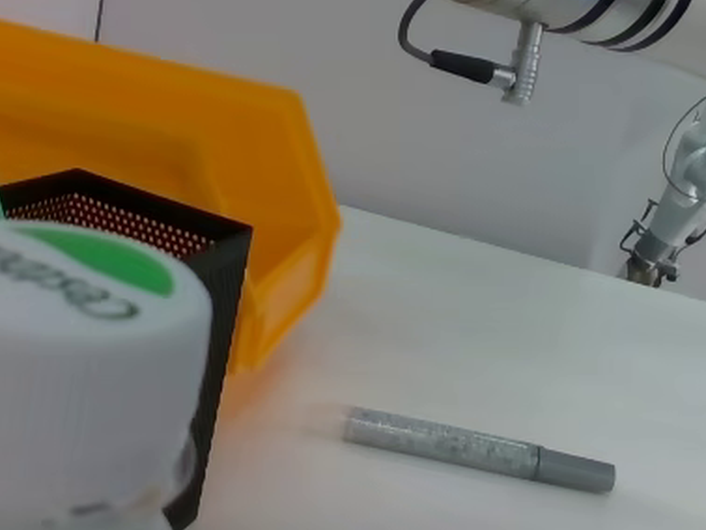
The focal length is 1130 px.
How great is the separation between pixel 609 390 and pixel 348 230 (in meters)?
0.239

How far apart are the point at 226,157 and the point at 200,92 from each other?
3.4 cm

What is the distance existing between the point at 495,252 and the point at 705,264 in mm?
1524

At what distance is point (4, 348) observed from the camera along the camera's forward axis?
0.318ft

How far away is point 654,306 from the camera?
2.410 feet

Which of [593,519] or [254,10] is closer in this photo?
[593,519]

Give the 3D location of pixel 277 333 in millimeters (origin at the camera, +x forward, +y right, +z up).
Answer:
(490, -33, -29)

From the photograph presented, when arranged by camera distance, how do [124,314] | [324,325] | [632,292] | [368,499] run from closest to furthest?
[124,314] → [368,499] → [324,325] → [632,292]

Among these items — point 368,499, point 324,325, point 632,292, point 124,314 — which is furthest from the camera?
point 632,292

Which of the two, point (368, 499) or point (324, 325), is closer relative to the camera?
point (368, 499)

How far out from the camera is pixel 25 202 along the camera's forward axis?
366 millimetres

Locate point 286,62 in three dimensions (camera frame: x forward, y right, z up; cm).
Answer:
(81.8, -4.8, 14.7)

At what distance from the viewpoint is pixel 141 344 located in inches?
4.01

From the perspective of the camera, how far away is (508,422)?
526 millimetres

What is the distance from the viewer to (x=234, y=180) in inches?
22.00

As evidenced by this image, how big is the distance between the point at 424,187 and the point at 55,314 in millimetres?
735

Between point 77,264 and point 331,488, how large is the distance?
339 millimetres

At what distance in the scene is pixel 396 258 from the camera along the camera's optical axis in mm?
728

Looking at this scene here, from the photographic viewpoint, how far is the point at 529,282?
0.730 m

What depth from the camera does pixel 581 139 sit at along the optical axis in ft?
2.623

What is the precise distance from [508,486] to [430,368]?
0.355 ft

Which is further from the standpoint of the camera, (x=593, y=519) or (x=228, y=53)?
(x=228, y=53)

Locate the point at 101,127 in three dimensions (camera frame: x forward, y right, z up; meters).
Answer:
(0.427, -0.095, 0.052)
